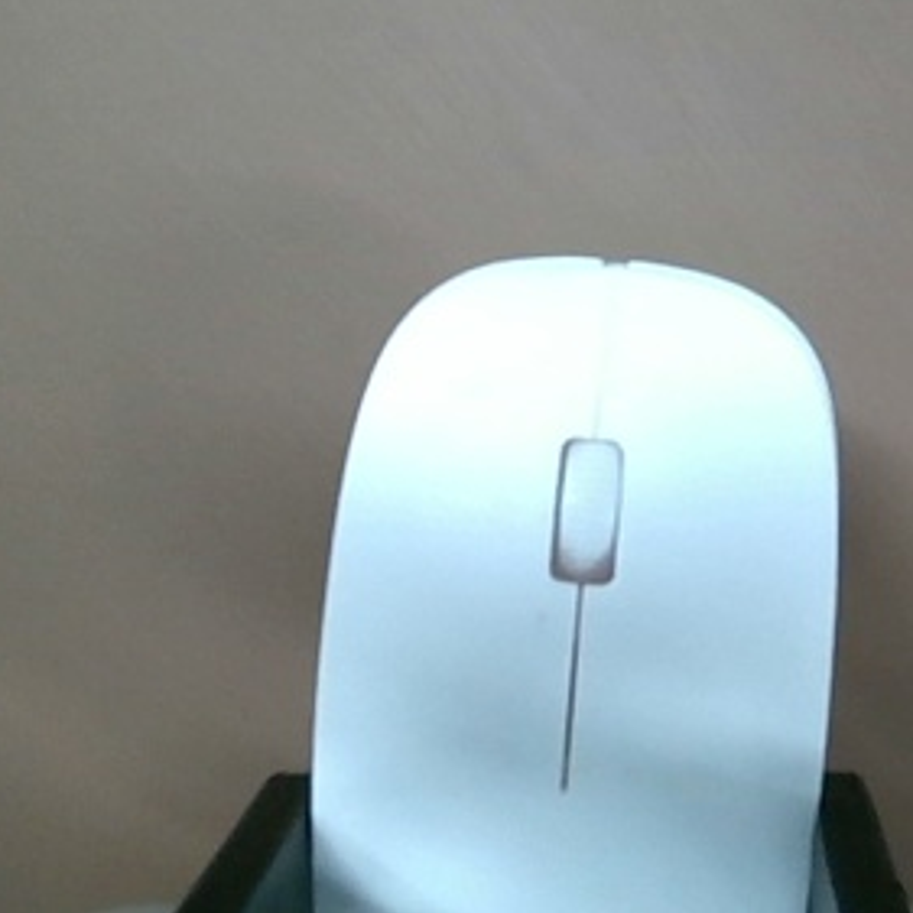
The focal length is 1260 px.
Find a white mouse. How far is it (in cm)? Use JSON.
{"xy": [576, 638], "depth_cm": 14.1}
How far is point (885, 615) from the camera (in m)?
0.224
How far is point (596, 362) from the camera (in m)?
0.143
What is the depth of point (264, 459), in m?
0.226
